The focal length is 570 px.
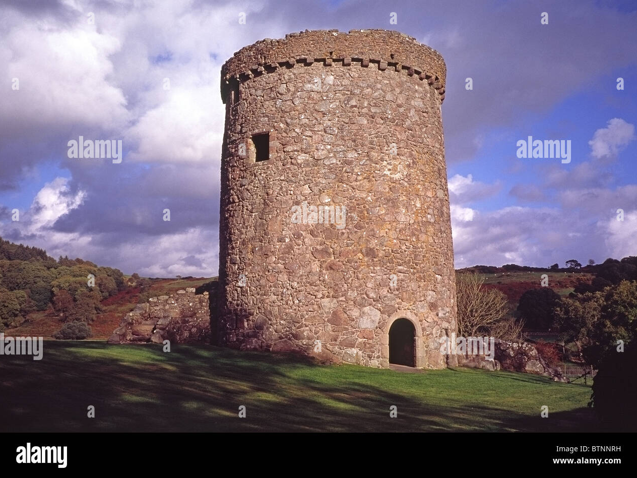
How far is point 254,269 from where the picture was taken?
15.2 m

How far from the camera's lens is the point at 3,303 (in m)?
28.8

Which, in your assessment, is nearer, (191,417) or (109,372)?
(191,417)

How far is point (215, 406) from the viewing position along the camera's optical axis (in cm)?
828

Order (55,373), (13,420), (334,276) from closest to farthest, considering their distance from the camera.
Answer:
1. (13,420)
2. (55,373)
3. (334,276)

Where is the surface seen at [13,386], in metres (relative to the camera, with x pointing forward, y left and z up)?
(8.12, 4.32, -2.10)

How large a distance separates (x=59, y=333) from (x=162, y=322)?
1360 cm

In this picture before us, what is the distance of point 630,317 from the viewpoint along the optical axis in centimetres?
2409

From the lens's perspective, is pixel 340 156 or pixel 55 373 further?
pixel 340 156

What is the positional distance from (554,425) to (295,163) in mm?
9125

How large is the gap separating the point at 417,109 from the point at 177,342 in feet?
30.8

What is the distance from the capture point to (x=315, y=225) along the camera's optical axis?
48.3 ft

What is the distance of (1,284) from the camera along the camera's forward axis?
31437mm

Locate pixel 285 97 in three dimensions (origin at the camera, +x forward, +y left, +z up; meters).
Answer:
(15.30, 0.88, 3.79)

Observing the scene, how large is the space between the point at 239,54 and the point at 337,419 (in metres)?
11.5

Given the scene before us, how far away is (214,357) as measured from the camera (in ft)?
44.2

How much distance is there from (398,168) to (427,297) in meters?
3.48

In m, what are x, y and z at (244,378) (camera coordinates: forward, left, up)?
(10.95, 1.42, -2.67)

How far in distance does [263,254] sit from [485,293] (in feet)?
42.0

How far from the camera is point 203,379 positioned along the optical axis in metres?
10.4

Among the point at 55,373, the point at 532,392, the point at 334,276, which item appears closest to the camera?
the point at 55,373

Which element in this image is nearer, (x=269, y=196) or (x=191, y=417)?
(x=191, y=417)

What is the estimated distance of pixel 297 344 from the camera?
1436 centimetres
